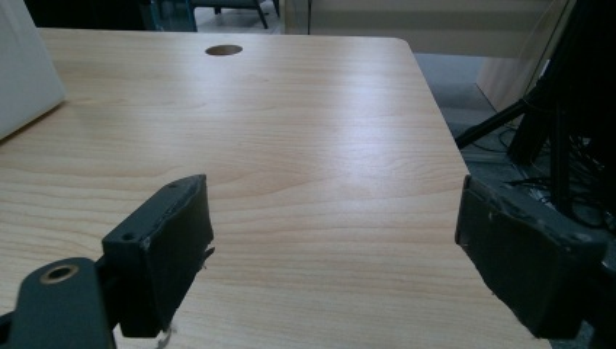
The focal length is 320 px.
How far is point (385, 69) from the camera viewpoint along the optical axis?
367 millimetres

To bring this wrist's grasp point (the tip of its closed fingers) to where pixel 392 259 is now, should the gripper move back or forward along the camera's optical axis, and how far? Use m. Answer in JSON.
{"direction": "forward", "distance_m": 0.044}

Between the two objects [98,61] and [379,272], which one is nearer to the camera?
[379,272]

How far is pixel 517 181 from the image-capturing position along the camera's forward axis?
1.142 metres

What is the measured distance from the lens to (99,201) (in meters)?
0.189

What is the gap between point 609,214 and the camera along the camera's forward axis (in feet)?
3.284

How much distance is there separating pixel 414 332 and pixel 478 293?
3.8cm

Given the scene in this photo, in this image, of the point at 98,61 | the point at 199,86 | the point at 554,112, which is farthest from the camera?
the point at 554,112

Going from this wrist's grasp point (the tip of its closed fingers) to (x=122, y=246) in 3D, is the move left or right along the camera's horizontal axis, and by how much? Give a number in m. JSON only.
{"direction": "left", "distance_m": 0.045}

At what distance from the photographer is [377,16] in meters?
1.226

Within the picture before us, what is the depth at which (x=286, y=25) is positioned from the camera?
1.171 m

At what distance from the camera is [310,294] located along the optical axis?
0.465 feet

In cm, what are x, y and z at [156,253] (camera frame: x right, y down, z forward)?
(-3.1, 1.6, 6.5)

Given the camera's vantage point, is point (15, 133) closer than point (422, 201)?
No

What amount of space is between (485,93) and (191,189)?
6.684 ft

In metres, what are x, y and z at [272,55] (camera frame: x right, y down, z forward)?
(-0.044, -0.150, 0.400)

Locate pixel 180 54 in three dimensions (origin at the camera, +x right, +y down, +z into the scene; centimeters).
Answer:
(-16.4, -15.5, 40.7)

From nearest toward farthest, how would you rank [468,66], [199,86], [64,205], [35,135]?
[64,205], [35,135], [199,86], [468,66]

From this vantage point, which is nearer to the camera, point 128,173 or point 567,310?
point 567,310

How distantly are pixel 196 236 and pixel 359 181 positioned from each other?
0.136 metres

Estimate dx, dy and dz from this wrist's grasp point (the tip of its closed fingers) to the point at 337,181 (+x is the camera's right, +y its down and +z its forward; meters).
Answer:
(0.011, -0.002, 0.092)

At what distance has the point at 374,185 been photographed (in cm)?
20.1

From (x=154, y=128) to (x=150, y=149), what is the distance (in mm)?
32

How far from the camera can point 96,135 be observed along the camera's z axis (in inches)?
9.76

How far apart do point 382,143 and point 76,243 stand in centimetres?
20.3

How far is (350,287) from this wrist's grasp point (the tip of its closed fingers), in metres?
0.057

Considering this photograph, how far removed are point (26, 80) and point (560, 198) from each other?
4.219ft
